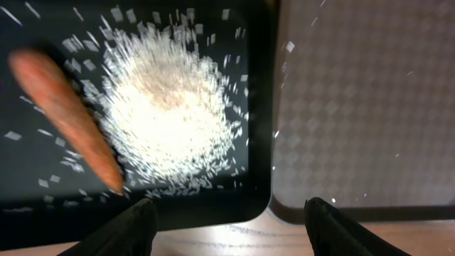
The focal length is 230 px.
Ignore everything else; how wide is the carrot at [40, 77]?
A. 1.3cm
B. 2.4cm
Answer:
B
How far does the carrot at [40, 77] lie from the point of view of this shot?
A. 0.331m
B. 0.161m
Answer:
B
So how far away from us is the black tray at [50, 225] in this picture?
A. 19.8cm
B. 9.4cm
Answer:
A
